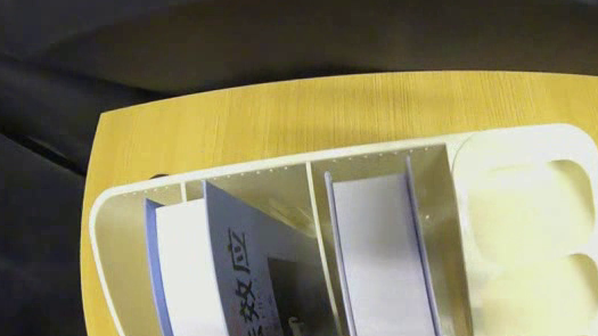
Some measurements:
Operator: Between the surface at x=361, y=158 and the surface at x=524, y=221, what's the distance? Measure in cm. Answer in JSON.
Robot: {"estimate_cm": 9.9}
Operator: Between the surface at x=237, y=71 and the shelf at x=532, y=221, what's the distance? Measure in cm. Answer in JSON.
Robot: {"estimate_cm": 37.8}
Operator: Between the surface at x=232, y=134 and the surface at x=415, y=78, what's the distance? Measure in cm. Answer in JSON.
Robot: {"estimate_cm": 23.0}
